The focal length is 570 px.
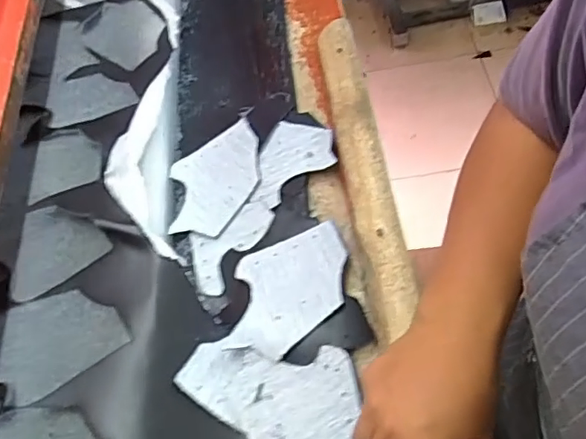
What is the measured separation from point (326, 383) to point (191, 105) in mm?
382

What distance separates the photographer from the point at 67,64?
0.702m

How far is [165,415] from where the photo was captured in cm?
45.9

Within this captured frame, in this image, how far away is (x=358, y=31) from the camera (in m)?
2.128

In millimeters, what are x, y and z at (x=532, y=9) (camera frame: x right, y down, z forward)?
(810, -710, 1897)

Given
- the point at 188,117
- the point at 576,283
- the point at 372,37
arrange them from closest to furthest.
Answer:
the point at 576,283, the point at 188,117, the point at 372,37

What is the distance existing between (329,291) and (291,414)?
0.107 metres

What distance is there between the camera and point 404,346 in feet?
1.220

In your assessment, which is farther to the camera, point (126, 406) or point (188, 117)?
point (188, 117)

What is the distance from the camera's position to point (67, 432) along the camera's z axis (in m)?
0.459

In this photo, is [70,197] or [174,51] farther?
[174,51]

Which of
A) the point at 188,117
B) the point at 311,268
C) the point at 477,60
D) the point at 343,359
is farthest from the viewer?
the point at 477,60

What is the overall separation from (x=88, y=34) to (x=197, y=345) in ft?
1.475

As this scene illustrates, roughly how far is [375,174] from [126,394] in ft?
0.944

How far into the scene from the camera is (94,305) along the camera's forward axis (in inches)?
20.41

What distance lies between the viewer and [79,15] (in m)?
0.746

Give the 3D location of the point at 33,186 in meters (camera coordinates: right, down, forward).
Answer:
(-0.278, -0.035, 0.612)

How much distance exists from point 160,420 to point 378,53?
5.945 ft

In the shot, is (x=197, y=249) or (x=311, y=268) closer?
(x=311, y=268)

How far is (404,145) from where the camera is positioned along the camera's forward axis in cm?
183.4

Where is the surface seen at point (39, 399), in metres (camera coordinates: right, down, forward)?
(-0.211, 0.150, 0.477)

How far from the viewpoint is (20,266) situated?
54.7 cm

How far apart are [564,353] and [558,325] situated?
1.3cm
